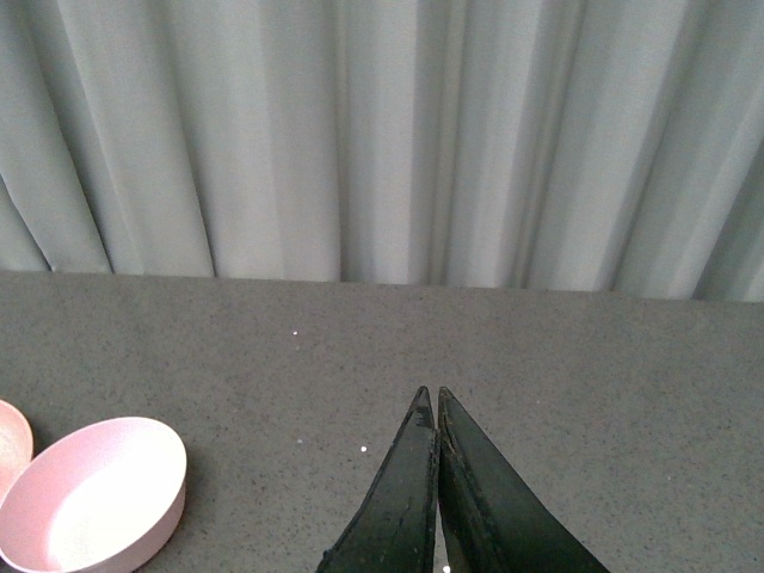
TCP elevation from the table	11 inches.
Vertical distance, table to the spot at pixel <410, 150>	7 inches.
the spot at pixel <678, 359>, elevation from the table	0 inches.
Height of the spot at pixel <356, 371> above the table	0 inches.
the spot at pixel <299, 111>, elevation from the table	9 inches.
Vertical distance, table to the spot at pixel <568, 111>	9 inches.
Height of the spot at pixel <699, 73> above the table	11 inches.
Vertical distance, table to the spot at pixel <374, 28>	12 inches.
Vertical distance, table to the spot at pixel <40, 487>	1 inch.
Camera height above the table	14 inches.
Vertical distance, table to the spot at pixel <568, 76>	10 inches.
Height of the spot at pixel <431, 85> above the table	10 inches.
